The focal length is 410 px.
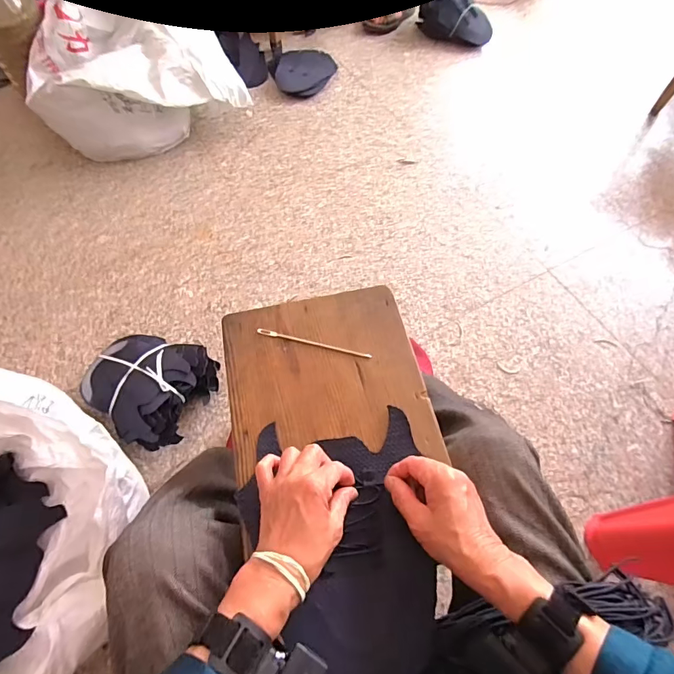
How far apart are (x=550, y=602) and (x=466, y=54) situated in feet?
6.009

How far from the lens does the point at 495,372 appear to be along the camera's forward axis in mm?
937

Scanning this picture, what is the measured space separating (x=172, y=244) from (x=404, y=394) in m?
0.887

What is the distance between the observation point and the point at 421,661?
355 mm

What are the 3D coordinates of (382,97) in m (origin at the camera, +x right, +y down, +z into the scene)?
(0.156, -0.820, 1.420)

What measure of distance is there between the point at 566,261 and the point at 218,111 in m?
1.179

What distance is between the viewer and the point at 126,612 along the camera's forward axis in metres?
0.355

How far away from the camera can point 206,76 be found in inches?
46.18

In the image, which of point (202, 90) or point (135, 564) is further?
point (202, 90)

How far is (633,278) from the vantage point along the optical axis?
41.51 inches

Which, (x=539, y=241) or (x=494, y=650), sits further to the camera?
(x=539, y=241)

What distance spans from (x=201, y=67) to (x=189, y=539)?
1257 mm

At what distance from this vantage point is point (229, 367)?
0.514m

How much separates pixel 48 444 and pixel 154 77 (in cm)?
103.1

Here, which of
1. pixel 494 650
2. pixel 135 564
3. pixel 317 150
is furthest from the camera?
pixel 317 150

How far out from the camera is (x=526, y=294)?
1.039 m

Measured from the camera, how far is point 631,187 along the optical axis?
4.007 ft

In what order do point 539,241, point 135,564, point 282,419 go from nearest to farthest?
1. point 135,564
2. point 282,419
3. point 539,241

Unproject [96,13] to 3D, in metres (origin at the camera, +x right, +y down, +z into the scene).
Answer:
(-0.694, -0.932, 1.195)

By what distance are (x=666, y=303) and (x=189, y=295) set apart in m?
1.185

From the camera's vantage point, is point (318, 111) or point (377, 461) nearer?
point (377, 461)

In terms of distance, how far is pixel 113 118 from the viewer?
116.1 cm

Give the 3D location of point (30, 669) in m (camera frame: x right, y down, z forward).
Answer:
(-0.358, 0.388, 0.485)
